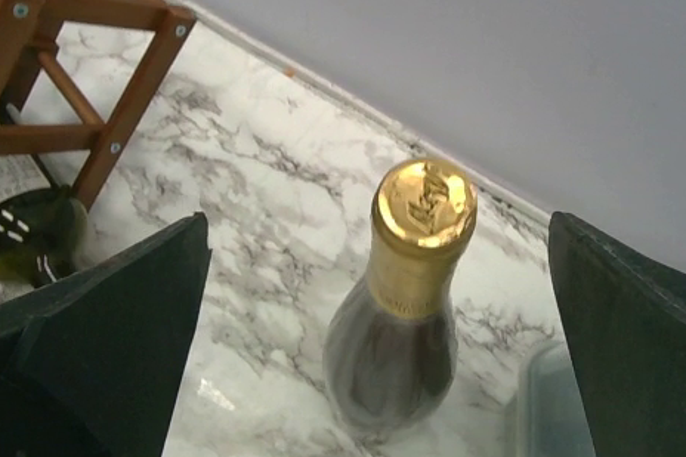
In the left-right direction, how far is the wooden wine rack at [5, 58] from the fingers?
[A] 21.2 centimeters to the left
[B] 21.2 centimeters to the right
[A]
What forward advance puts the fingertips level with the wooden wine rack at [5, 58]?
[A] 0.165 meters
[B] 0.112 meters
[A]
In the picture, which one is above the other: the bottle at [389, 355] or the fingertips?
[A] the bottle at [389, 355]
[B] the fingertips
[B]
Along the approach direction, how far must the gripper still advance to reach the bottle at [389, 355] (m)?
0.010 meters
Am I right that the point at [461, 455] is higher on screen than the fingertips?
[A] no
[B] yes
[A]
